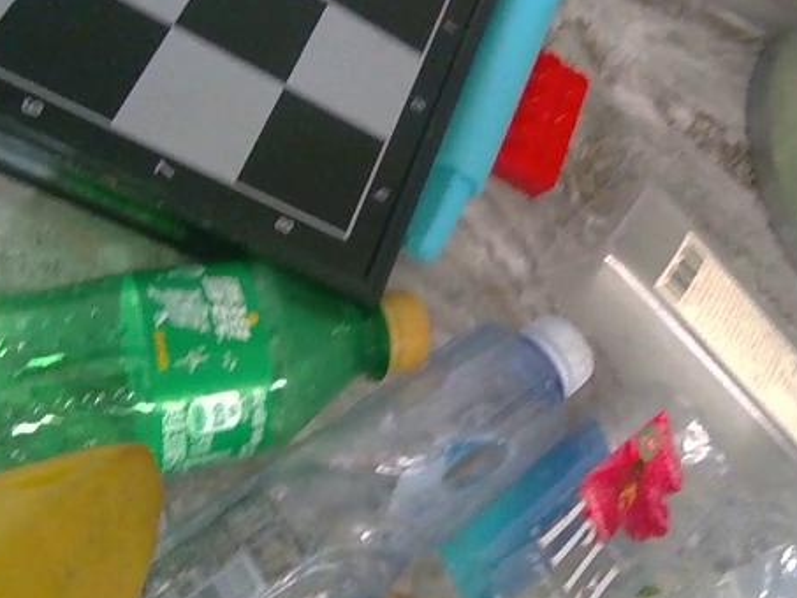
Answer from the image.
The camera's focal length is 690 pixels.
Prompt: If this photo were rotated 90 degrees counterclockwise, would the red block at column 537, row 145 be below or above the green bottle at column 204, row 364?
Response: above

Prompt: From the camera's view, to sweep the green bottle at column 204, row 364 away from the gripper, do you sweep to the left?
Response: yes

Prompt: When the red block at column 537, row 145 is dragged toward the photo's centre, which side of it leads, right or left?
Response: left

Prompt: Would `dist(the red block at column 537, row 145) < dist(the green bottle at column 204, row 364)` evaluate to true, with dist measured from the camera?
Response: no

